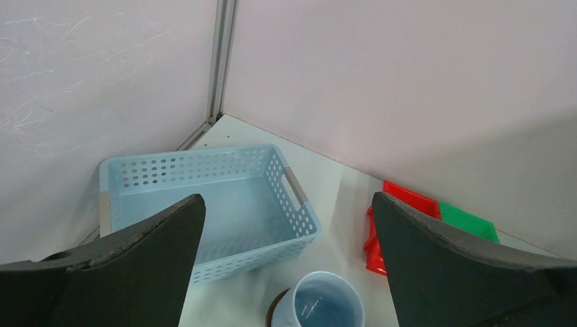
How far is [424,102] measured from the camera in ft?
1.95

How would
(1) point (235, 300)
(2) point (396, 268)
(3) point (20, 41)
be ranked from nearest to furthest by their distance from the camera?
(2) point (396, 268)
(3) point (20, 41)
(1) point (235, 300)

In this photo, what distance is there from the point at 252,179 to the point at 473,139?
0.47 metres

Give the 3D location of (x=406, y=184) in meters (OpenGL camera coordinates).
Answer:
(0.285, -0.050, -0.718)

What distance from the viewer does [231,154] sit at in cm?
55.6

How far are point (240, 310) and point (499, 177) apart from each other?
0.60m

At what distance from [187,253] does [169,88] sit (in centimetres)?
48.9

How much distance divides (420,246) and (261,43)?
24.02 inches

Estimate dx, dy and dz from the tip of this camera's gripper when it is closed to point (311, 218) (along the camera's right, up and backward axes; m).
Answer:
(0.035, -0.069, -0.327)

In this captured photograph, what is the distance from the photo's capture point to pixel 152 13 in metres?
0.42

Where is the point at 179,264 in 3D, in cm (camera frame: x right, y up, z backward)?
(-4.4, -4.0, -11.6)

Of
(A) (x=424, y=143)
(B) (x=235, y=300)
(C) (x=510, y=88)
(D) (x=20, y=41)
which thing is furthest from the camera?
(A) (x=424, y=143)

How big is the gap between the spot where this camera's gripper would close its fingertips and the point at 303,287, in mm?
275

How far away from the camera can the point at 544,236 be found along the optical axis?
68.8cm

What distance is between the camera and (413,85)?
58.3 cm

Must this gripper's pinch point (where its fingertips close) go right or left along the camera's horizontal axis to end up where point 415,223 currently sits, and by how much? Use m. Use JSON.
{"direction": "right", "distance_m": 0.045}

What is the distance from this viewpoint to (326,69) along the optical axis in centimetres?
61.6

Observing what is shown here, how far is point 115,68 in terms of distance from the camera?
39.4 centimetres

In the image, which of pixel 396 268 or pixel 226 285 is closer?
pixel 396 268

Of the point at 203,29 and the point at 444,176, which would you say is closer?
the point at 203,29

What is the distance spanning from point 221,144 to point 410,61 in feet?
1.41

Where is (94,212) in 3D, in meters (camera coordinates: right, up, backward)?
(-0.319, -0.078, -0.472)

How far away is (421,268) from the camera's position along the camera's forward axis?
0.311 ft

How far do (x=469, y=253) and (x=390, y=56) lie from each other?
565mm

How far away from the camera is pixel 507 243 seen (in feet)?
2.27

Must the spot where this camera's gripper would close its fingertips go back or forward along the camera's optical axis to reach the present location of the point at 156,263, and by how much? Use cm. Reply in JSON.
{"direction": "back", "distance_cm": 5.1}

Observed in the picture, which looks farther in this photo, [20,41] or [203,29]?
[203,29]
